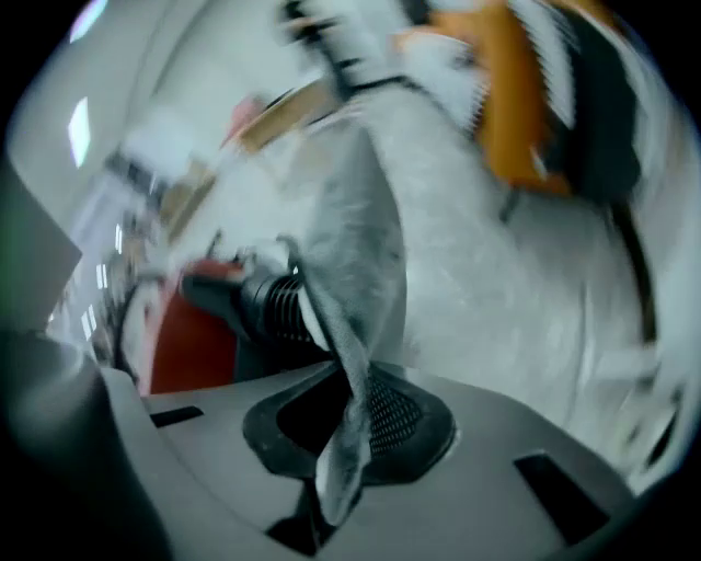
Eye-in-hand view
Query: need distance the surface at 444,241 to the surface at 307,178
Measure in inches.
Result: About 36.6 in, straight-line.
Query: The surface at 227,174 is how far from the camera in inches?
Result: Roughly 104.9 in.
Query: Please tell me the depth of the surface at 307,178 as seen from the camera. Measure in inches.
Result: Close to 37.7 in.
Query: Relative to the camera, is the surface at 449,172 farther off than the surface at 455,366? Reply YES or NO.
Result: YES
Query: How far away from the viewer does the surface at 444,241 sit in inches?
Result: That's 18.5 in.
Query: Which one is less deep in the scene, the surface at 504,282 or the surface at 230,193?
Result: The surface at 504,282 is in front.
